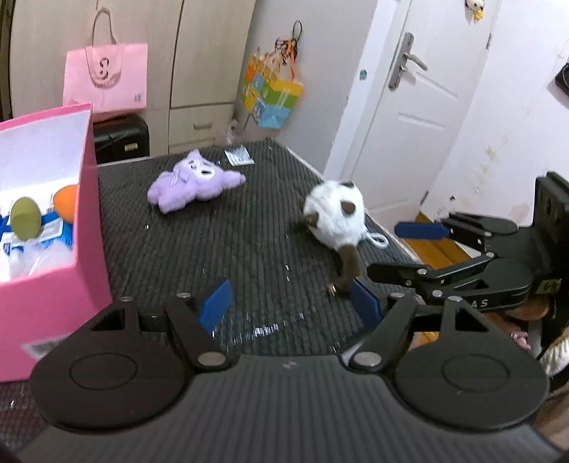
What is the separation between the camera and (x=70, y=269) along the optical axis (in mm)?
89

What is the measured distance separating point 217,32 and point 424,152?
1123 millimetres

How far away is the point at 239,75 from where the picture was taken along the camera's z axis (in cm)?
113.1

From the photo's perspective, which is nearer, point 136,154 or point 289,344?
point 289,344

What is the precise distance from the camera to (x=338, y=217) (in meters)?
0.282

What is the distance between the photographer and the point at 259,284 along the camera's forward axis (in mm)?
250

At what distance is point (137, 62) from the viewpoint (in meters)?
0.696

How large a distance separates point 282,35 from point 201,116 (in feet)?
1.738

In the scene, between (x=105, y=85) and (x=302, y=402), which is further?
(x=105, y=85)

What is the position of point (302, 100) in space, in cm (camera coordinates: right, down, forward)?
(5.1, -42.6, 88.8)

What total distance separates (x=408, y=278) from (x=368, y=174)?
3.007 ft

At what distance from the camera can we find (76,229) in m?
0.106

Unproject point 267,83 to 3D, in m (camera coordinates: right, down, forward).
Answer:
(-0.070, -0.474, 0.840)

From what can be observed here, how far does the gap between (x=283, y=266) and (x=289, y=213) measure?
0.305 ft

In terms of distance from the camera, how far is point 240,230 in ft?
1.001

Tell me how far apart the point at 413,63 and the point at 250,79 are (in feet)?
2.042

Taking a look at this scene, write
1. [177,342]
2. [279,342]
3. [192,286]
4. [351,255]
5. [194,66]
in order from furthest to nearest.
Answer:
[194,66] > [351,255] > [192,286] > [279,342] > [177,342]

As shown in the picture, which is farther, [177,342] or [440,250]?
[440,250]

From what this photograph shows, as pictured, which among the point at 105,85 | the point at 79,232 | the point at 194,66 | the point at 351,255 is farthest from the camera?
the point at 194,66

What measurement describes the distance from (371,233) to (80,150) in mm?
419

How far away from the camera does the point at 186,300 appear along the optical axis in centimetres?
10.1

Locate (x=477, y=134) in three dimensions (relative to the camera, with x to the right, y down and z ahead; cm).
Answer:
(109.0, -48.9, 118.0)

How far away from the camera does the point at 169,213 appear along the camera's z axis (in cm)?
29.6
